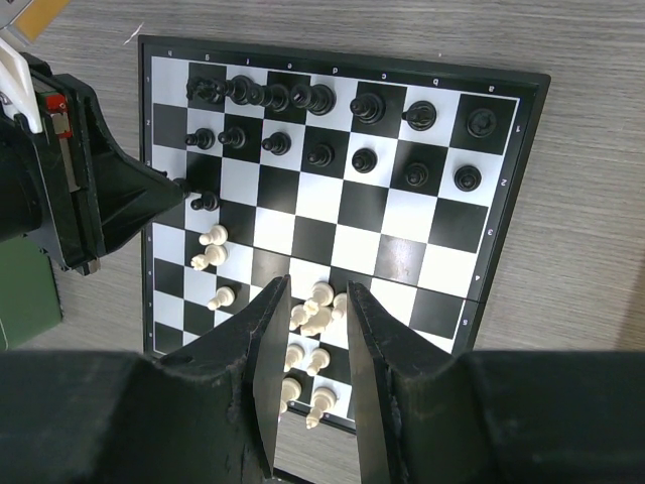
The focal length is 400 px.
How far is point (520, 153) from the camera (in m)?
0.230
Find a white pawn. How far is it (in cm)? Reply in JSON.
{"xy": [324, 400], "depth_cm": 31.2}
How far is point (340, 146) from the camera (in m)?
0.262
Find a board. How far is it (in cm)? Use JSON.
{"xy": [421, 244], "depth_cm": 26.3}
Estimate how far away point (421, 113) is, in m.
0.218
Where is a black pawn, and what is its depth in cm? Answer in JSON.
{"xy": [364, 160], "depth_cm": 25.2}
